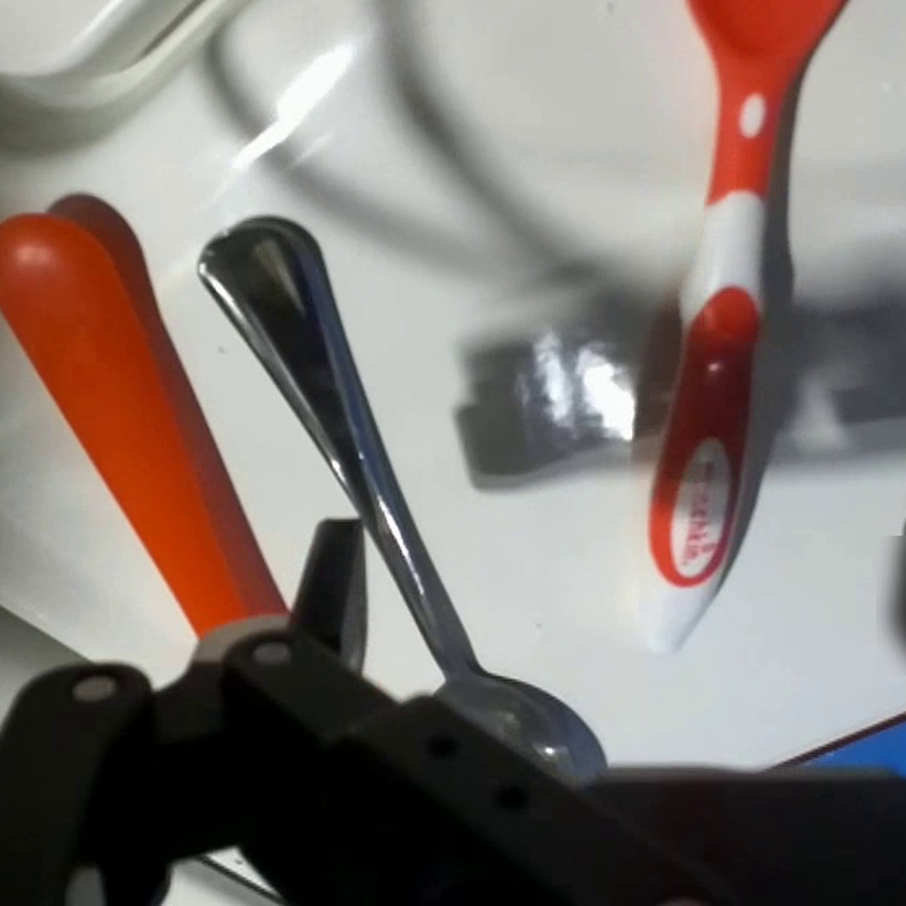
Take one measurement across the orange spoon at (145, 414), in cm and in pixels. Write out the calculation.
Real span ≈ 2.4 cm
Edges: (79, 442), (194, 395)
Apparent span = √((194 − 79)² + (442 − 395)²) = 124 px
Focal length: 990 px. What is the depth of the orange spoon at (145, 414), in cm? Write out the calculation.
Distance from the camera = focal length × real span ÷ apparent span = 990 × 2.4 ÷ 124 = 19.2 cm
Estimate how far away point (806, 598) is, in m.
0.215
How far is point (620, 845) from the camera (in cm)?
7.6
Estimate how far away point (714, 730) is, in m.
0.245
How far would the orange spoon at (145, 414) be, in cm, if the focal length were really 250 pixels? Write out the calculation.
Distance from the camera = focal length × real span ÷ apparent span = 250 × 2.4 ÷ 124 = 4.8 cm
